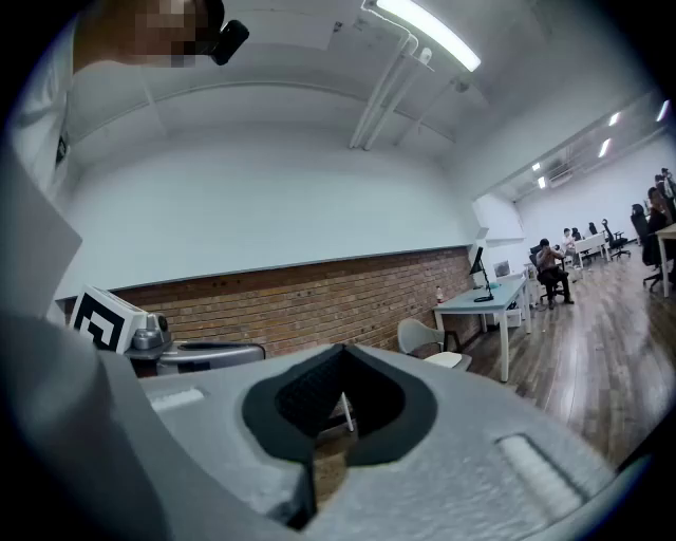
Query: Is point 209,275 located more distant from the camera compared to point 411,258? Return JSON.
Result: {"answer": false}
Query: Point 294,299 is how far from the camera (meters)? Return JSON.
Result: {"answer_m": 1.22}
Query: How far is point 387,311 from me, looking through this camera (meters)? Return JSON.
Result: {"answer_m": 1.47}
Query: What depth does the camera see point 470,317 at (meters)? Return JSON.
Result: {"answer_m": 1.90}
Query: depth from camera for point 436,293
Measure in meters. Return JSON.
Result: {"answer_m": 1.64}
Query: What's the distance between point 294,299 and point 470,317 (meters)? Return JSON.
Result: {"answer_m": 2.43}
